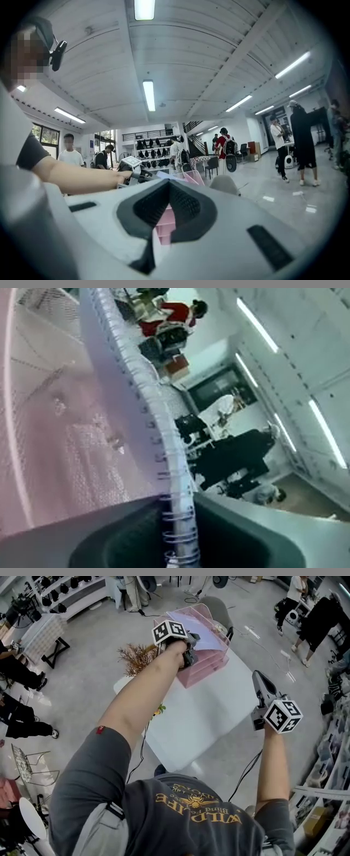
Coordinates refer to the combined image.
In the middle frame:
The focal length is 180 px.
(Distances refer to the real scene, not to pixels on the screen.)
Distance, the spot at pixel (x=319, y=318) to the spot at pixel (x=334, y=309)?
around 50cm
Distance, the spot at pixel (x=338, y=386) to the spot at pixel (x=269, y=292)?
around 186cm
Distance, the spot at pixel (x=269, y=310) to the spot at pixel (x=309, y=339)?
around 102cm
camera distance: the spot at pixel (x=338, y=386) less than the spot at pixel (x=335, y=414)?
yep
